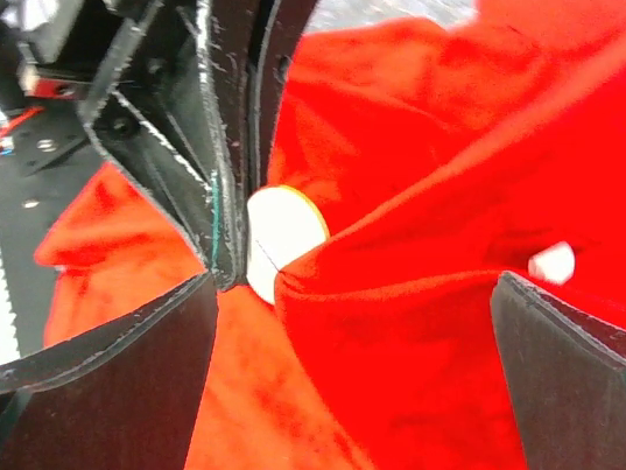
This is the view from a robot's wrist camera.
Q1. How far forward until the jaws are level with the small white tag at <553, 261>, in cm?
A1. 6

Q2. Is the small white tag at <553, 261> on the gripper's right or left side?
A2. right

